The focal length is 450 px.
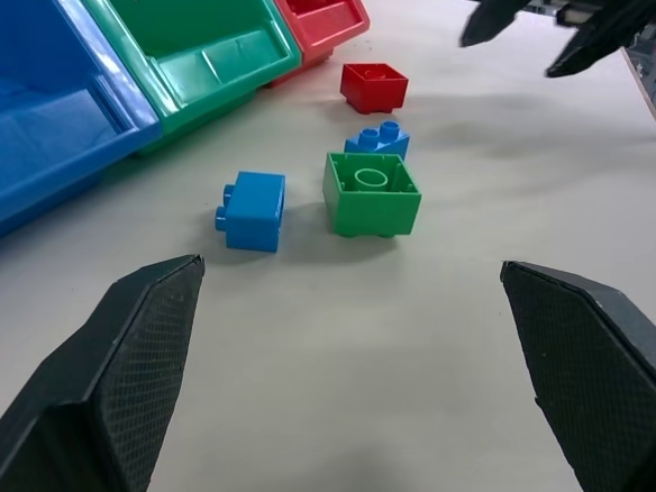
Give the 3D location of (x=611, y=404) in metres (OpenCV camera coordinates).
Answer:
(0.042, 0.024, 0.066)

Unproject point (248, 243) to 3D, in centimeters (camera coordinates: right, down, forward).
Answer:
(-3.0, -0.1, 16.9)

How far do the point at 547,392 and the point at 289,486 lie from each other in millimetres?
61

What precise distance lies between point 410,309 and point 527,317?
0.065 metres

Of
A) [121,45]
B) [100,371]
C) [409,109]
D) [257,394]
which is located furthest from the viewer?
[409,109]

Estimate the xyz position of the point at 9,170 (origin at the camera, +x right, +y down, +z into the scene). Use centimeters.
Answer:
(-9.7, -2.3, 13.3)

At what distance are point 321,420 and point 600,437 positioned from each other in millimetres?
68

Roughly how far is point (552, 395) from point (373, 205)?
0.104m

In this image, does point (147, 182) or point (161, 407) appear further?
point (147, 182)

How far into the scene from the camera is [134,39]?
179mm

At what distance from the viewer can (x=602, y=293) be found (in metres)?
0.076

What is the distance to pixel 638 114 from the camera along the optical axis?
1.151ft

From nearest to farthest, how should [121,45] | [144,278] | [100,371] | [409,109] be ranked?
[100,371]
[144,278]
[121,45]
[409,109]

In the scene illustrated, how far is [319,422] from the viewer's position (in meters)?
0.117

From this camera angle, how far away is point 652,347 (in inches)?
2.52

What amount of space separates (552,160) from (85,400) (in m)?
0.274

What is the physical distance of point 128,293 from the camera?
0.243 feet

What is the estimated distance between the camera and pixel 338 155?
0.612 ft

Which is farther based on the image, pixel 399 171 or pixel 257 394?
pixel 399 171

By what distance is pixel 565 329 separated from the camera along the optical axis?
0.078 m

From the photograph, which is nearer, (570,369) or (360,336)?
(570,369)

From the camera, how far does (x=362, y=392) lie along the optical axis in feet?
0.413

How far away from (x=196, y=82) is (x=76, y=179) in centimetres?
7.6
